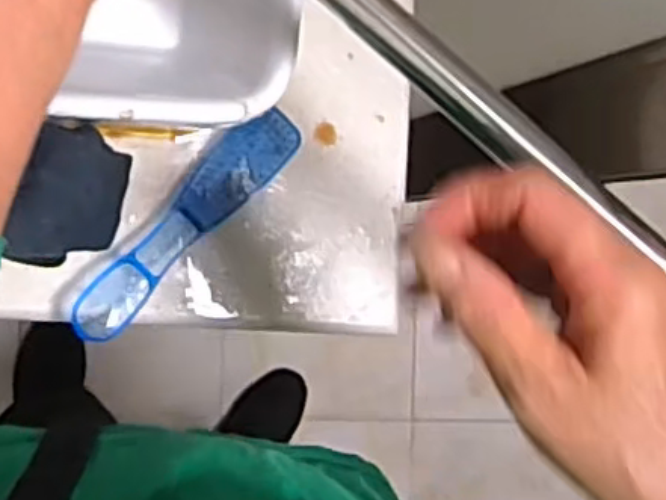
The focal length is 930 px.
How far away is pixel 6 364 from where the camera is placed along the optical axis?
127.4 cm

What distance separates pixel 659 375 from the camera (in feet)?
1.04

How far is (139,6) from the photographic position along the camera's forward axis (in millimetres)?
568

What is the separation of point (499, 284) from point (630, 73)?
390 mm

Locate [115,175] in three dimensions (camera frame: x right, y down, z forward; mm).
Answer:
(-139, -47, 569)

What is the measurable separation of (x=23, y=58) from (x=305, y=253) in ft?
0.95

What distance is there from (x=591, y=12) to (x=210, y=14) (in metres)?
0.37

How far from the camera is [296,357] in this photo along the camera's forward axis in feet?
4.53

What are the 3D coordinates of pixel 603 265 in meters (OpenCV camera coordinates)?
(0.083, 0.004, 0.315)

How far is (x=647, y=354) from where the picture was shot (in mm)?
315

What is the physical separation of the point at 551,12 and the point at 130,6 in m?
0.41

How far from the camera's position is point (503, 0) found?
2.833 ft

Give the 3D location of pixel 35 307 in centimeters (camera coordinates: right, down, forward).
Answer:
(-19.1, 3.6, 57.1)

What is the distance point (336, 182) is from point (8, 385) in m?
0.83

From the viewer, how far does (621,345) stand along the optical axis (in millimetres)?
313

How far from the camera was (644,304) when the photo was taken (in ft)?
1.03

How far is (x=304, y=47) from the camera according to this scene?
0.62 metres
